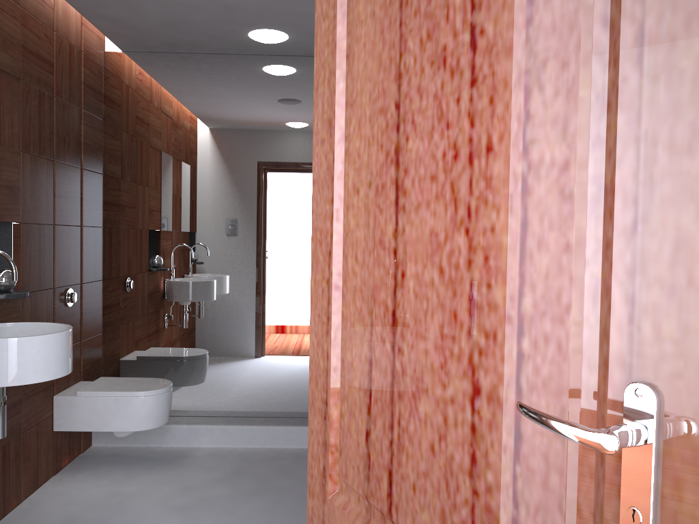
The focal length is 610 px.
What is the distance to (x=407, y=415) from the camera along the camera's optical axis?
0.73 meters

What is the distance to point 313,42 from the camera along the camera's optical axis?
11.1ft

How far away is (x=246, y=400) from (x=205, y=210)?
118 centimetres

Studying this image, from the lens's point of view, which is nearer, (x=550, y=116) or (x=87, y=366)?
(x=550, y=116)

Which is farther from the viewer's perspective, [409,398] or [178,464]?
[178,464]

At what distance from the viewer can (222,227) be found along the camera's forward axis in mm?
3649

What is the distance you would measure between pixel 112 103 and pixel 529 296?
3577 mm

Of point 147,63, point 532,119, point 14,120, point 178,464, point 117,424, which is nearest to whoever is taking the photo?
point 532,119

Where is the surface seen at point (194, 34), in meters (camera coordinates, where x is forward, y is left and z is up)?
(3.28, 0.84, 1.24)

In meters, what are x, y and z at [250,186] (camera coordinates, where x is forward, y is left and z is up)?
(3.64, 0.60, 0.45)

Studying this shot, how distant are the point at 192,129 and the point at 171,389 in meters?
1.53

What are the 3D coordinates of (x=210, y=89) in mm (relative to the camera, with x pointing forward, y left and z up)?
(3617, 830, 1034)

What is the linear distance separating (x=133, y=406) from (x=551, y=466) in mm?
2882

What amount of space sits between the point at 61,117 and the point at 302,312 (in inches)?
66.2

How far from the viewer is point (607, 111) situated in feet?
1.56

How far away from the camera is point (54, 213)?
9.90ft

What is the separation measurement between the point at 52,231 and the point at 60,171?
316 mm

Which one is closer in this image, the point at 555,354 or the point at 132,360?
the point at 555,354

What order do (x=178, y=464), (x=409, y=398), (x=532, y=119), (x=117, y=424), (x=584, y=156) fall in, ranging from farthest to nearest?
(x=178, y=464) > (x=117, y=424) > (x=409, y=398) > (x=532, y=119) > (x=584, y=156)

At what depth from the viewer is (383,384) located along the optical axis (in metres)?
0.78

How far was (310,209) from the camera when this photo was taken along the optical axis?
3659 mm

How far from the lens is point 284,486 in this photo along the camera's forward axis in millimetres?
2986

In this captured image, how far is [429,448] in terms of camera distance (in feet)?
2.26
